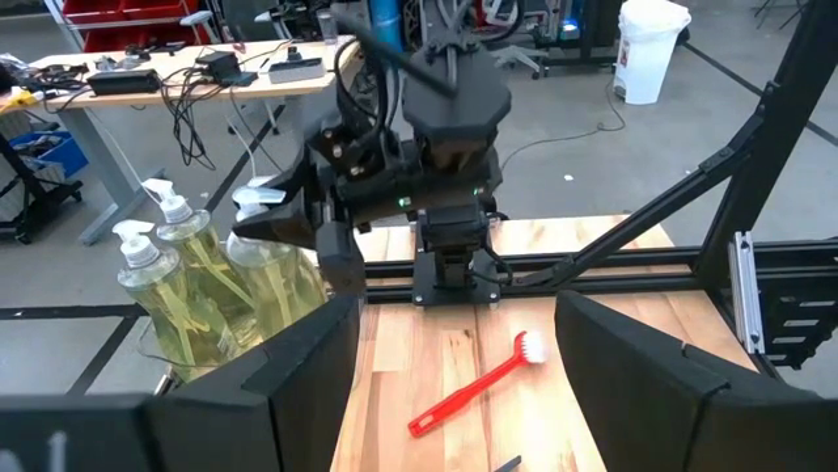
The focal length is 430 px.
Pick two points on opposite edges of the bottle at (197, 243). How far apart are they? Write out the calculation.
True span: about 24.3 cm
Edges: (150, 178), (256, 325)
Span in the image = sqrt((256 - 150)^2 + (325 - 178)^2) = 181 px
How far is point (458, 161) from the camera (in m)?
0.301
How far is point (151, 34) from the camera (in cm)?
385.7
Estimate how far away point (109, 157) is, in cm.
237.1
